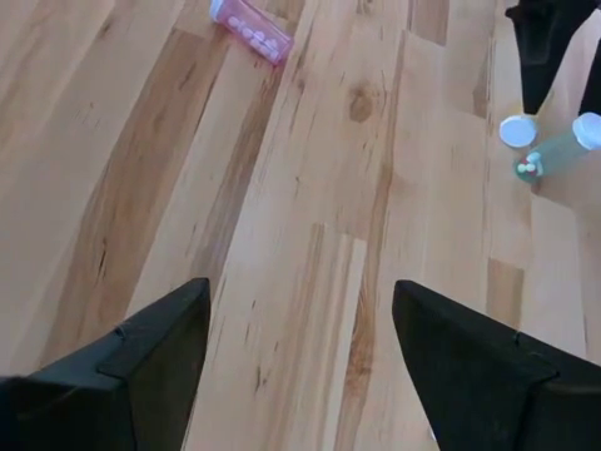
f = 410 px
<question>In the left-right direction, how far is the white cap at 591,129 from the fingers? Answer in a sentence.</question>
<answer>It's 8.3 in right.</answer>
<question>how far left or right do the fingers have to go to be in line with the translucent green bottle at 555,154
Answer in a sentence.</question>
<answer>I'd say 8.1 in right.</answer>
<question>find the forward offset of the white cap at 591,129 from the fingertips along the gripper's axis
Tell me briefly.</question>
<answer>7.5 in or so.</answer>
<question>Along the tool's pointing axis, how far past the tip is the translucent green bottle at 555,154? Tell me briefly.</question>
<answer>The translucent green bottle at 555,154: 8.4 in.</answer>
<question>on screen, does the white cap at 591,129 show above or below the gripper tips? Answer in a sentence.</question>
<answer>In the photo, the white cap at 591,129 is above the gripper tips.</answer>
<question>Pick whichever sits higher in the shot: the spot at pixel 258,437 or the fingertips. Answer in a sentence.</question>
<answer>The fingertips are higher in the shot.</answer>
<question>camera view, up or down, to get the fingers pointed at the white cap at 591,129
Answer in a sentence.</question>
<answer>Head up to aim at the white cap at 591,129.</answer>
